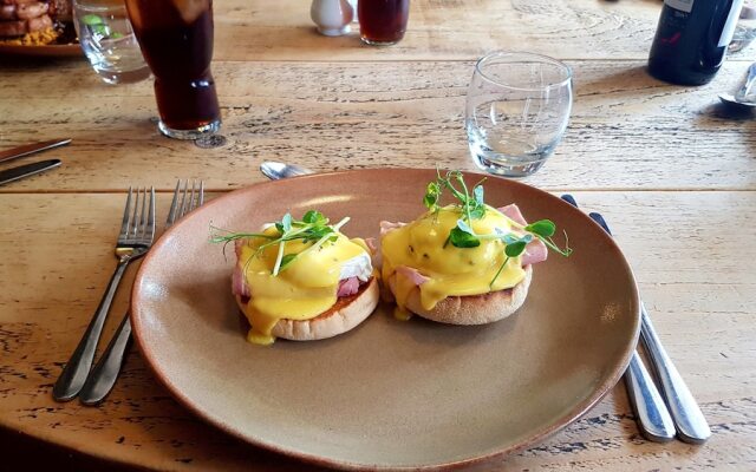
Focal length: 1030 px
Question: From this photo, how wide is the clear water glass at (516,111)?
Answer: Around 8 cm across.

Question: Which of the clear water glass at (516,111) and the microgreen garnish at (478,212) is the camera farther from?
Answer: The clear water glass is more distant.

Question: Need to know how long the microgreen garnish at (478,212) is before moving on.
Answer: It's 9 cm long.

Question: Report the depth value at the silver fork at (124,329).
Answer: Its depth is about 59 cm.

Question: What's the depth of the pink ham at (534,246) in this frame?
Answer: The depth is 60 cm.

